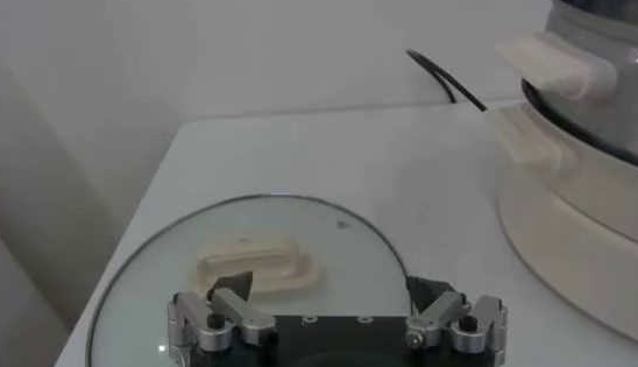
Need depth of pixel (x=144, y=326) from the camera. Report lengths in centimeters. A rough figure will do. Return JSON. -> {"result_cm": 32}
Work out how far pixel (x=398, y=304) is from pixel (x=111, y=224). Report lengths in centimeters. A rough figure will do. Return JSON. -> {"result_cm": 59}
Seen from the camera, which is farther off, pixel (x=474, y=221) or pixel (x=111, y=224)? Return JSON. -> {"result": "pixel (x=111, y=224)"}
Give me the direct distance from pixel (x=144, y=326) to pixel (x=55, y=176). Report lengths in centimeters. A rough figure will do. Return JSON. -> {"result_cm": 47}
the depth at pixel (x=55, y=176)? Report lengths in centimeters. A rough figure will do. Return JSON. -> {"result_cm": 64}
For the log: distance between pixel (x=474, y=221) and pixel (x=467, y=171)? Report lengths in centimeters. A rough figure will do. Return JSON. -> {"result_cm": 10}
